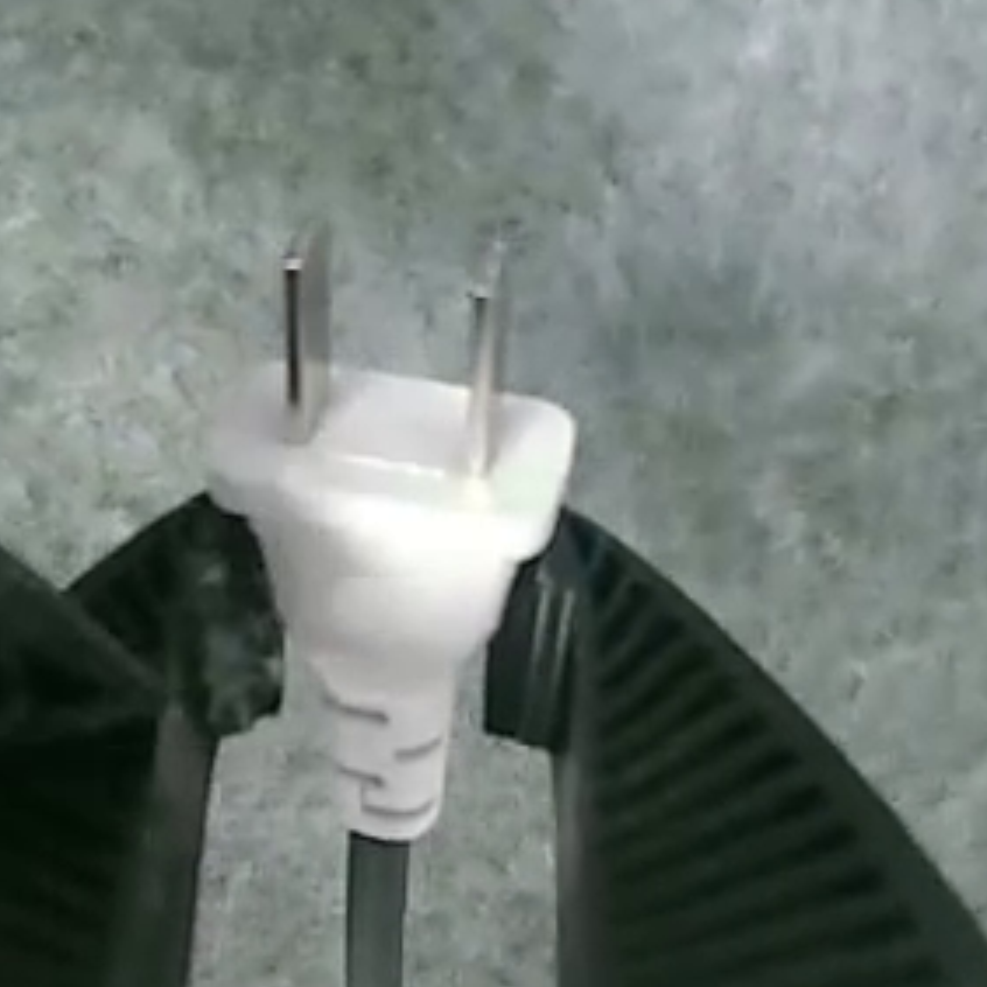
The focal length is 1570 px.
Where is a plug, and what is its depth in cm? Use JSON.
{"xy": [393, 491], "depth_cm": 11.4}
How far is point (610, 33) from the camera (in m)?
0.18
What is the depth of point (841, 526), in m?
0.21
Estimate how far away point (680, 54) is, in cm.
18.1
